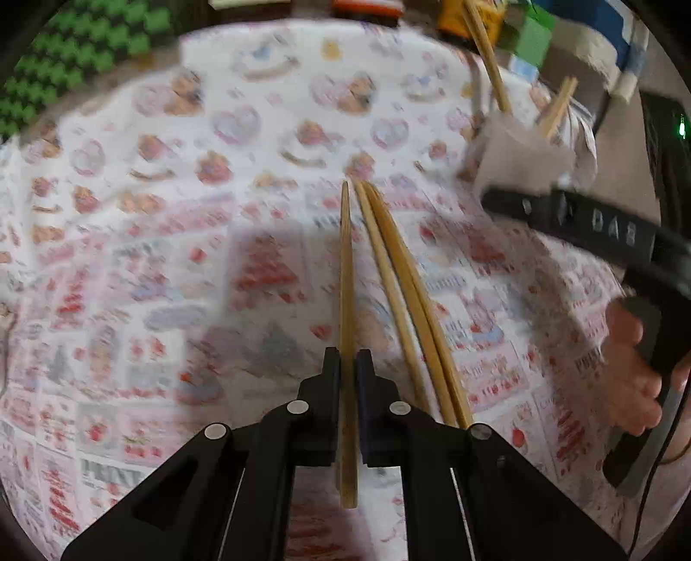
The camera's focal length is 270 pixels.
How far back from the lens is the surface at [244, 440] in metres? Roughly is fine. Answer in JSON.
Answer: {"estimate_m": 0.06}
Between the surface at [500, 430] and the surface at [128, 279], which is nearer the lens? Answer in JSON.
Answer: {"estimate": "surface at [500, 430]"}
Which one is more in the foreground, the surface at [346, 170] or the surface at [429, 332]? Answer in JSON.
Answer: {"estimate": "surface at [429, 332]"}
How long would a straight line from the surface at [463, 436] to the surface at [244, 440] be in metres? Roughly is fine. Answer in JSON.
Answer: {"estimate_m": 0.06}
From where this photo was taken, how far away is the surface at [301, 501] in metres? Roughly is fine. Answer in JSON.
Answer: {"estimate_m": 0.09}
Distance of the surface at [346, 170] relative to the surface at [500, 430] in metres? Roughly is fine. Answer in JSON.
Answer: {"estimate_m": 0.24}
Need depth of the surface at [463, 436] from the camera. (in metres) Roughly is fine. Answer in JSON.
Answer: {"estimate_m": 0.06}
Measure the surface at [429, 332] to the surface at [128, 279], straight line. (in metres) Roughly is fine. Answer in JSON.
Answer: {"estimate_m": 0.21}
